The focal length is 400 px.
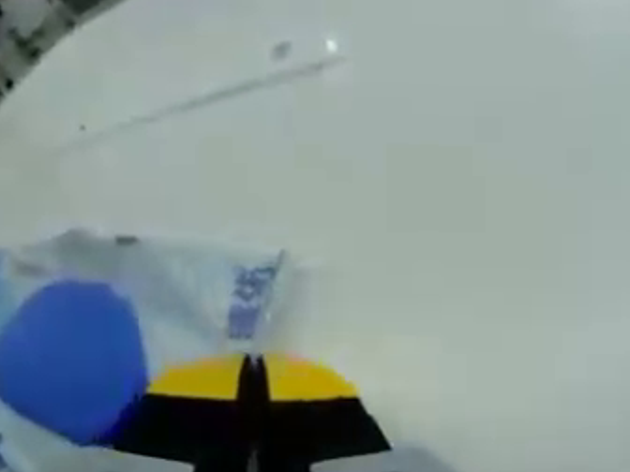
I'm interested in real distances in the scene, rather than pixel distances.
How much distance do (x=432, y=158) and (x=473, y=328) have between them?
77 mm

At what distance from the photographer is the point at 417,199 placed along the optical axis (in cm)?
15.3

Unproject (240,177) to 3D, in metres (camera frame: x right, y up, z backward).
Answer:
(-0.037, 0.030, -0.196)

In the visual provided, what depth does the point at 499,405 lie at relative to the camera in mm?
100

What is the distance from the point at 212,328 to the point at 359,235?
0.065 m

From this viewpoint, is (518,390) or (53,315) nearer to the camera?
(518,390)

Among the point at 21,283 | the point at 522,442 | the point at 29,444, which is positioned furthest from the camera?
the point at 21,283

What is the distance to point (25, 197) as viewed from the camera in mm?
278

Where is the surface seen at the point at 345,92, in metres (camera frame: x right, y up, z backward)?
(0.019, 0.078, -0.209)

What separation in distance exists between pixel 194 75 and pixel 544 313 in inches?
11.55

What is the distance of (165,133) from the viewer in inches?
9.83

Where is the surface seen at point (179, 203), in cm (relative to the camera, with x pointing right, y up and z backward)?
(-7.1, 1.7, -19.9)

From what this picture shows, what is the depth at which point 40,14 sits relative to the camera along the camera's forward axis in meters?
2.159

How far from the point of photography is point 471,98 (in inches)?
6.86

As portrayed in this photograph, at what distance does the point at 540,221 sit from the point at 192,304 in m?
0.132

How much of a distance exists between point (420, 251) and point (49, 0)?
3.286 metres

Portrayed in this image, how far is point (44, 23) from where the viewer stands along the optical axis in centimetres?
222.6

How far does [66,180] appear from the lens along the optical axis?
0.265 m

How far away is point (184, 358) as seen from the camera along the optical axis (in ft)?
0.437

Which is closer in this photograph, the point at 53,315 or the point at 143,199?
the point at 53,315

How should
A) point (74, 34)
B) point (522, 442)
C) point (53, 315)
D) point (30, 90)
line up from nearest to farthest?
point (522, 442)
point (53, 315)
point (30, 90)
point (74, 34)

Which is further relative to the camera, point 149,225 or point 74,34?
point 74,34

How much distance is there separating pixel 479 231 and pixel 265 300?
0.080 metres
